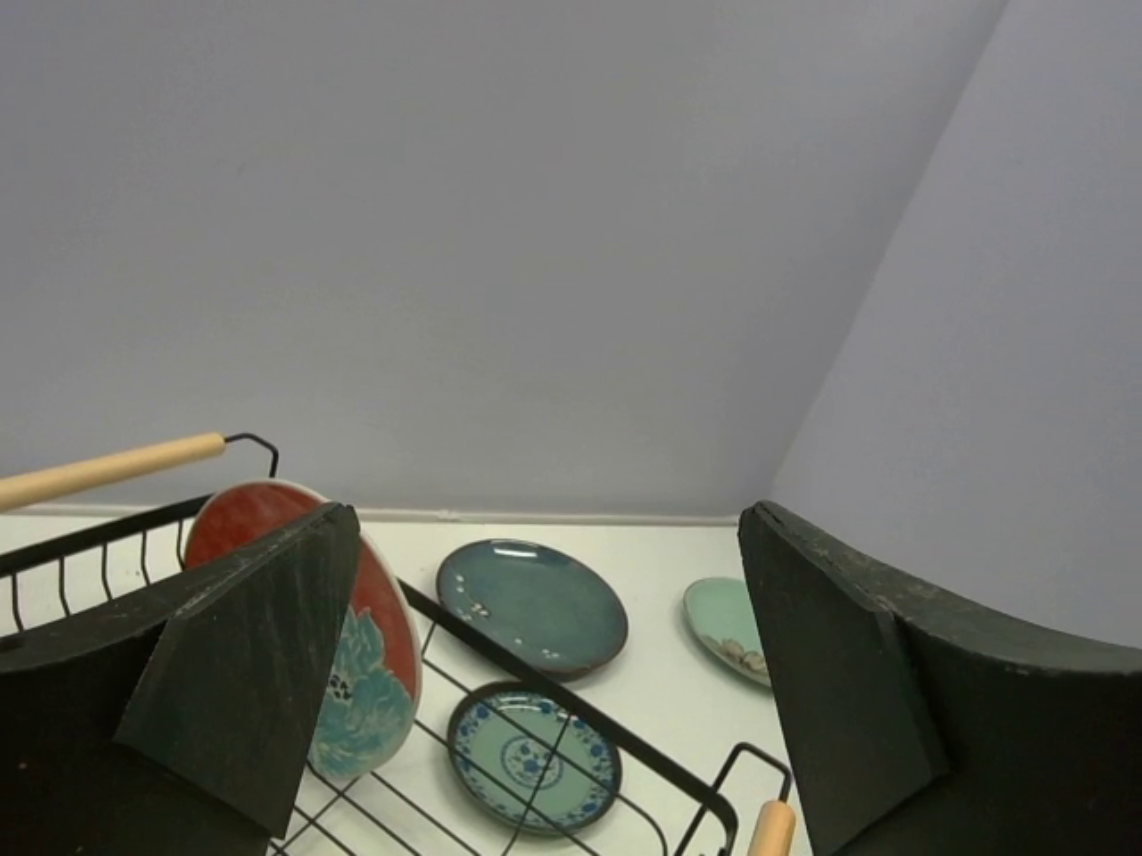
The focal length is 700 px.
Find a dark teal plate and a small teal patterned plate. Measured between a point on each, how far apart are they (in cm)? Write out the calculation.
Dark teal plate: pixel (537, 601), depth: about 76.7 cm
Small teal patterned plate: pixel (564, 798), depth: about 55.0 cm
Gap in the image plane: about 11.0 cm
Depth gap = 76.7 - 55.0 = 21.7 cm
Straight-line distance = sqrt(gap in the image plane^2 + depth gap^2) = sqrt(11.0^2 + 21.7^2) = 24.3 cm
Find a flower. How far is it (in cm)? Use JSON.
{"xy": [366, 708], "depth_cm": 43.4}
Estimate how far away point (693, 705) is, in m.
0.704
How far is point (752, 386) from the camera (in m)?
1.024
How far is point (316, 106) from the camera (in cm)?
61.1
